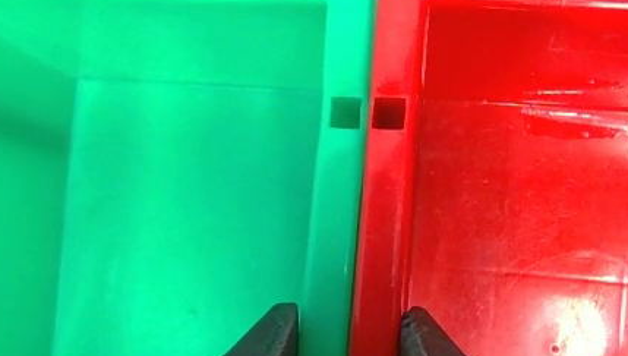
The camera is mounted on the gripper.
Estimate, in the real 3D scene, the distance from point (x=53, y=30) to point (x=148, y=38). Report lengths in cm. 2.4 centimetres
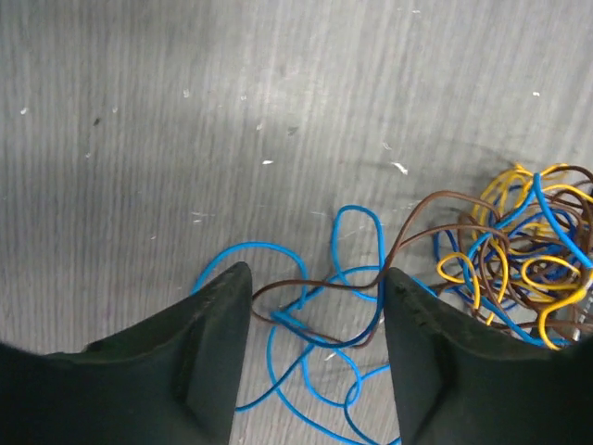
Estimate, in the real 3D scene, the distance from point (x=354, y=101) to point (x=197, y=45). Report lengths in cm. 5.9 centimetres
